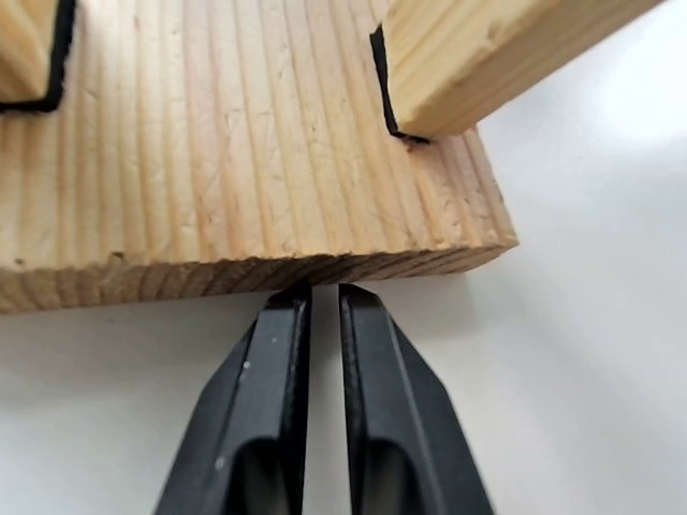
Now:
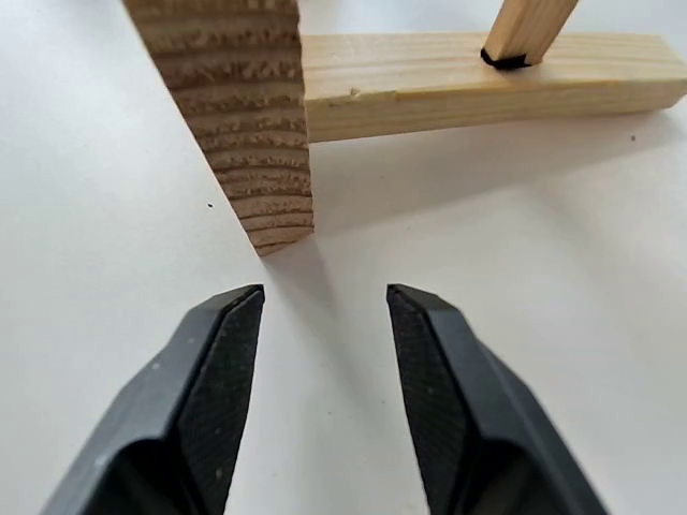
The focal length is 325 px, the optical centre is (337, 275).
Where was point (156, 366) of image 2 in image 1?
on the gripper
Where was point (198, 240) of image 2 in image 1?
out of view
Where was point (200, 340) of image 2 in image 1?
on the gripper
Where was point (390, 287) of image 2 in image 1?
on the gripper
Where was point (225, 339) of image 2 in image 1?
on the gripper
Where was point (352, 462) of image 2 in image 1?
out of view
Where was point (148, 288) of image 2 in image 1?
out of view
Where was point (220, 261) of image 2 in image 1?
out of view
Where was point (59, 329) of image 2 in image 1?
out of view
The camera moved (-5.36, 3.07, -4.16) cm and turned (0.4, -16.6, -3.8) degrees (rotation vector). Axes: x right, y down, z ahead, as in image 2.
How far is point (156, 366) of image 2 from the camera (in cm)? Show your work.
Same point in image 1: it moves with the camera, so can't triangulate
Estimated depth ≈ 6.1 cm
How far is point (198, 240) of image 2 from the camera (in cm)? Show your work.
Same point in image 1: out of view, so can't triangulate
Estimated depth ≈ 12.2 cm
